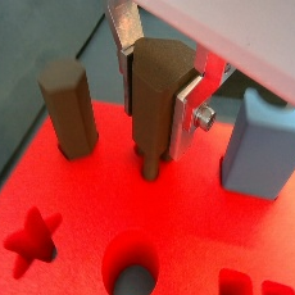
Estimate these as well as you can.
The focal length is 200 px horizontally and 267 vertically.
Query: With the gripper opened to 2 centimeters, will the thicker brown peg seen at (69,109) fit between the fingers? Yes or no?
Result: no
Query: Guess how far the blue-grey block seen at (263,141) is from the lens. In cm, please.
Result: 11.9 centimeters
